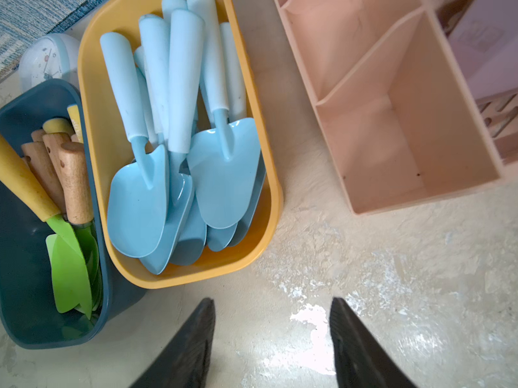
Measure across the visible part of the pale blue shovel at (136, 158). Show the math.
Actual size ≈ 19.0 cm
Edge pixels: (132, 54), (140, 256)
Size in the image = √((140 − 132)² + (256 − 54)²) = 202 px
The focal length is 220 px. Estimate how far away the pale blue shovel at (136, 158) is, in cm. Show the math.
Distance = focal length × actual size ÷ size in the image = 220 × 19.0 ÷ 202 = 20.7 cm
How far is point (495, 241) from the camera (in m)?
0.172
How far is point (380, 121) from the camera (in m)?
0.188
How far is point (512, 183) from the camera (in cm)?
17.0
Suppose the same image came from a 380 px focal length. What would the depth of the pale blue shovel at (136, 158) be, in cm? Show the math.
Distance = focal length × actual size ÷ size in the image = 380 × 19.0 ÷ 202 = 35.7 cm
